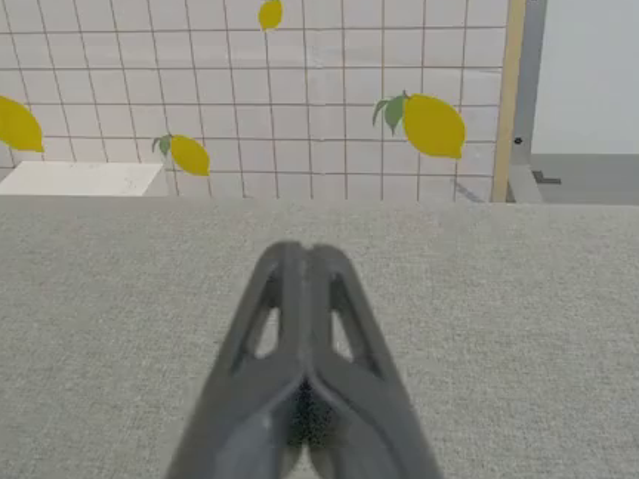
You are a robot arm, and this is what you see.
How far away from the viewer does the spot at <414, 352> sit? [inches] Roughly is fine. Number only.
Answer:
13
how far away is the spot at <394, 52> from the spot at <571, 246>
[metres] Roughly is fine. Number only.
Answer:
0.55
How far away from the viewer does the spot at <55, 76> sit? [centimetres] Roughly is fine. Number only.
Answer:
98
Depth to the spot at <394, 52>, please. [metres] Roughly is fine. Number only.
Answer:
0.91
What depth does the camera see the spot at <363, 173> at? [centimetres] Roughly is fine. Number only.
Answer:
100
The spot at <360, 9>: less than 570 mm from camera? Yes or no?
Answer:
No.
